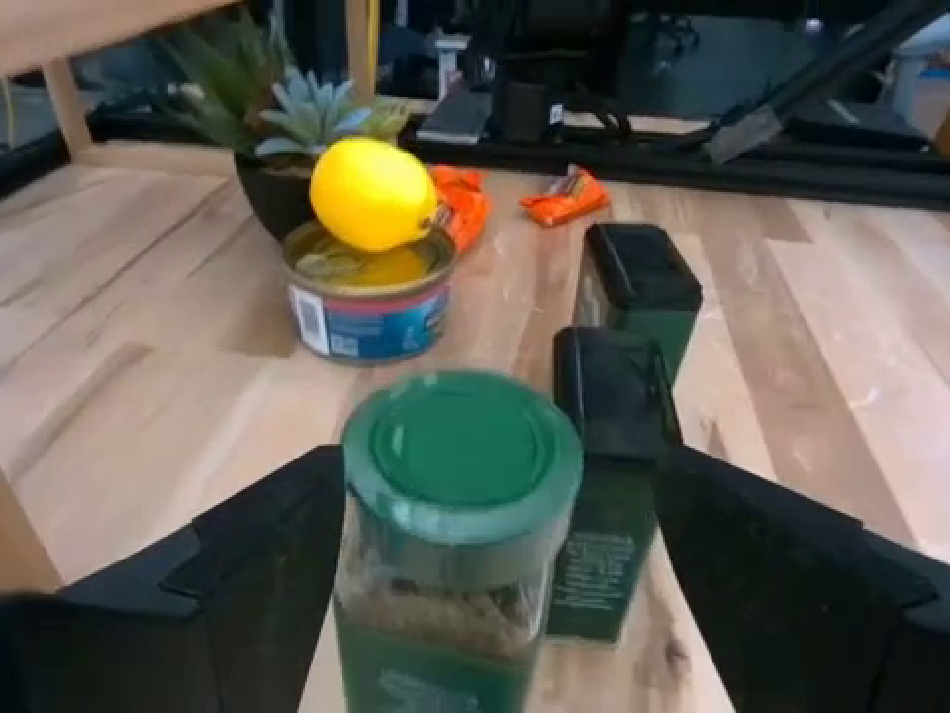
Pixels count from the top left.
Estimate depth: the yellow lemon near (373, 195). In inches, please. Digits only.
11.6
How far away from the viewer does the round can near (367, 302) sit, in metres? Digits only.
0.291
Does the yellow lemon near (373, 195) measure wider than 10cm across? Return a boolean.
false
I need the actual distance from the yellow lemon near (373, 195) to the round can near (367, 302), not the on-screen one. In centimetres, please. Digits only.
5.0
